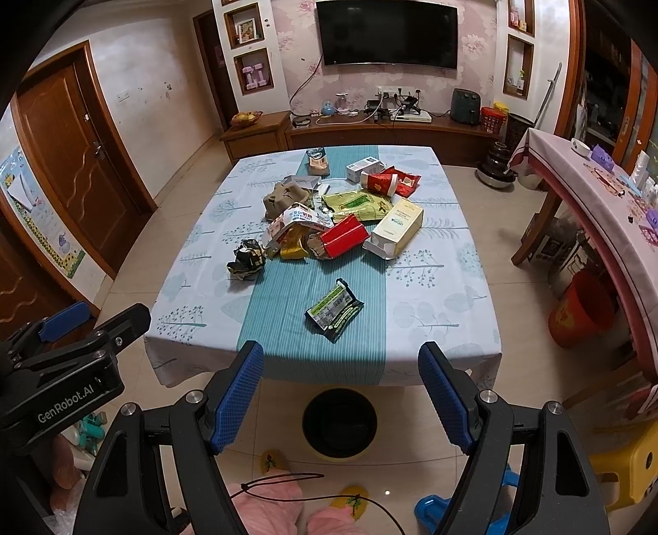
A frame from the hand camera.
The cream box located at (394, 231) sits 43.6 centimeters from the camera.
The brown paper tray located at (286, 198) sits 50.8 centimeters from the camera.
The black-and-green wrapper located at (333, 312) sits 38.0 centimeters from the camera.
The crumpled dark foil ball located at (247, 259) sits 41.9 centimeters from the camera.
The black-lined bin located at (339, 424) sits 78.2 centimeters from the camera.
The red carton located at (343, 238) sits 43.5 centimeters from the camera.
